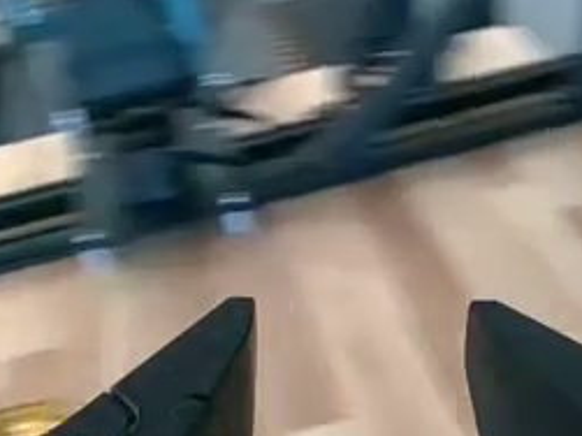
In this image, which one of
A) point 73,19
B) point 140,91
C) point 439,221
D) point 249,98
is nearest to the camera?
point 73,19

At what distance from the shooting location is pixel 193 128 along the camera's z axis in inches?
22.32

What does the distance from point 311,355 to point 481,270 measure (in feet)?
0.414

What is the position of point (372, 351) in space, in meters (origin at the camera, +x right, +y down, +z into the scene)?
(0.048, 0.079, 0.447)

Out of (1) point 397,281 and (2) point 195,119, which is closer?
(1) point 397,281

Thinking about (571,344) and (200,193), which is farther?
(200,193)

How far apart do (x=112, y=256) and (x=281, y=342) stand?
15.7 centimetres

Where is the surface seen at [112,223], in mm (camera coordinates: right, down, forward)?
(-128, 4, 541)

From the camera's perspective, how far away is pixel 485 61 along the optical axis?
69.6cm

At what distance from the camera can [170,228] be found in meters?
0.545

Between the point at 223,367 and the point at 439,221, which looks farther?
the point at 439,221

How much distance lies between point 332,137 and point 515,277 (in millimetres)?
177

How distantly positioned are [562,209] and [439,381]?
0.175 m

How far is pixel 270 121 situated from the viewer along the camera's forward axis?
0.641 m

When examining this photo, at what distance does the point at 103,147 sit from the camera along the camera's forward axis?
0.529 metres

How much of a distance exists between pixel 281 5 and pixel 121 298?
8.343ft

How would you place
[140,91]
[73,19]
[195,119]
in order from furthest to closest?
[195,119] > [140,91] > [73,19]

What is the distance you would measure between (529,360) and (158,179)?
47.0 centimetres

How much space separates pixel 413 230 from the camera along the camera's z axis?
527 mm

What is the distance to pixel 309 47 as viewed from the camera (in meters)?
2.598

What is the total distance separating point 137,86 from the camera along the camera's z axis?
480 mm

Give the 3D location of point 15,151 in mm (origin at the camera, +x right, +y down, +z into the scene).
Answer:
(-250, -60, 681)

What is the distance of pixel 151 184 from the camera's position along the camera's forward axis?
0.538m
